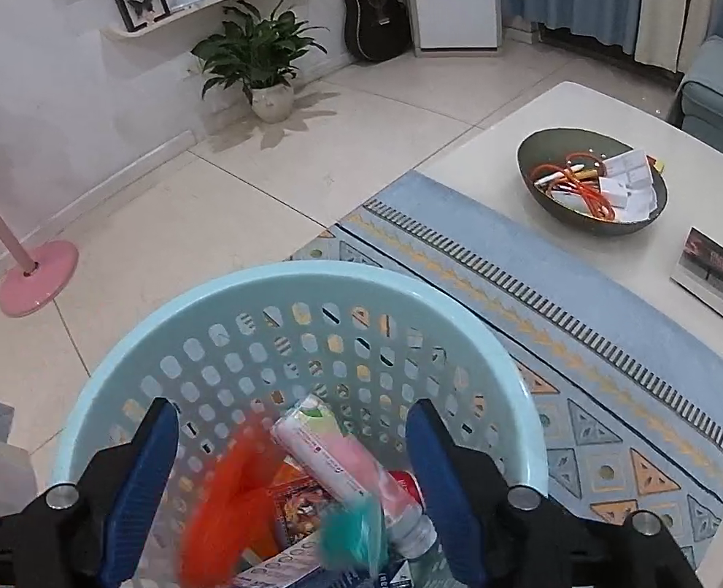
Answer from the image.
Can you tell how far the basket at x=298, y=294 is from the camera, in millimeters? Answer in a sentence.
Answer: The distance from the camera to the basket at x=298, y=294 is 286 millimeters.
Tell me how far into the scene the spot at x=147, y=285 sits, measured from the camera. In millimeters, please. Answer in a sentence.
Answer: From the lens, the spot at x=147, y=285 is about 1221 millimeters away.
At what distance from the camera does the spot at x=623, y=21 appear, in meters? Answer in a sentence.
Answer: The spot at x=623, y=21 has a depth from the camera of 1.673 meters.
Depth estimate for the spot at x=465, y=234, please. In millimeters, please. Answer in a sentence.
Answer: In this image, the depth of the spot at x=465, y=234 is roughly 658 millimeters.
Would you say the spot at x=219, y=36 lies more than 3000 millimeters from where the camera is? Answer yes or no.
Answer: No
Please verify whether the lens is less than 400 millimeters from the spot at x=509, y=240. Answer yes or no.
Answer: No
